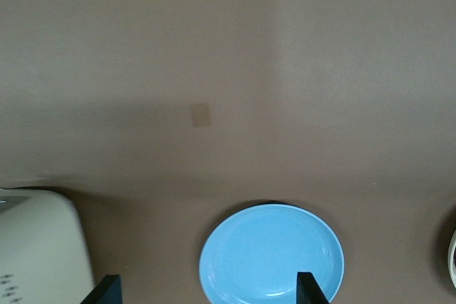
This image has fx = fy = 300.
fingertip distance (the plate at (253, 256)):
26.6 centimetres
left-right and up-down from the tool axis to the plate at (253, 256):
right 4.4 centimetres and down 8.4 centimetres
